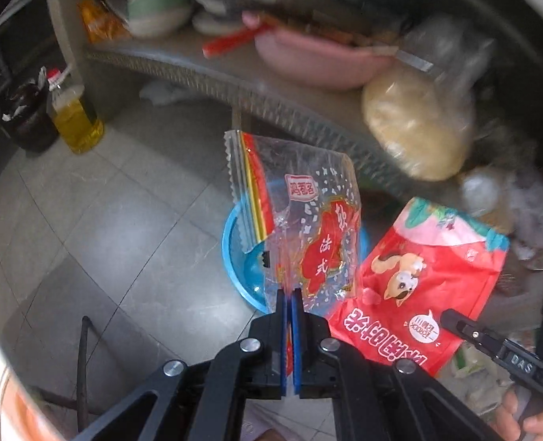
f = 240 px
Q1. Which has the larger distance to the camera, the spot at (x=394, y=86) or the spot at (x=171, y=316)?
A1. the spot at (x=171, y=316)

Q2. Which is more close to camera, the spot at (x=175, y=57) or the spot at (x=353, y=351)?
A2. the spot at (x=353, y=351)

Q3. Depth estimate for the spot at (x=186, y=211), please. No need to be exact.
A3. approx. 61 centimetres

Q4. Is the spot at (x=293, y=267) at a shallower depth than the spot at (x=405, y=159)? Yes or no?
A4. yes

